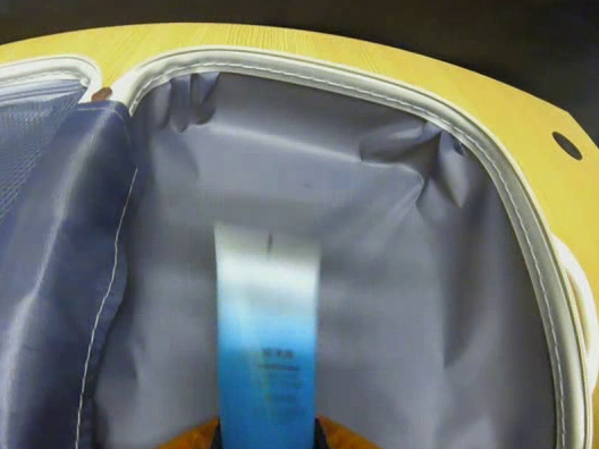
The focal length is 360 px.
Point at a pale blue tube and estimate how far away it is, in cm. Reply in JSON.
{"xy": [285, 337], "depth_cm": 13.2}
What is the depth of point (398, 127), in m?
0.192
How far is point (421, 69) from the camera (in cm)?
33.6
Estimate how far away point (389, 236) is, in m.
0.202
